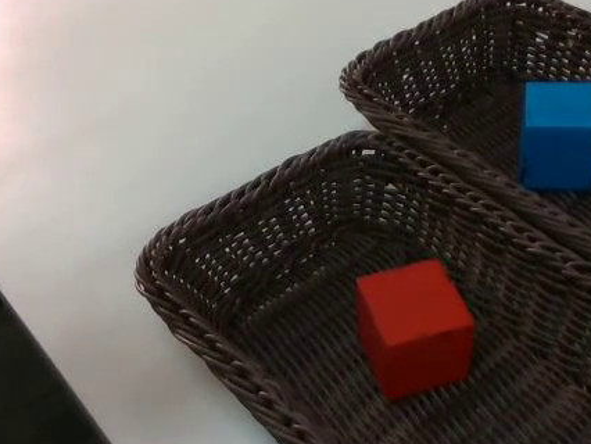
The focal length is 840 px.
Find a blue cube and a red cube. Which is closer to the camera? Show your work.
Blue cube: pixel (563, 135), depth ~ 53.0 cm
Red cube: pixel (415, 328), depth ~ 42.9 cm
Compare the depths: 42.9 < 53.0
Closer: red cube
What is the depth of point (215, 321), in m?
0.50
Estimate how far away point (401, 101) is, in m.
0.60
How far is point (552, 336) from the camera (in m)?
0.47
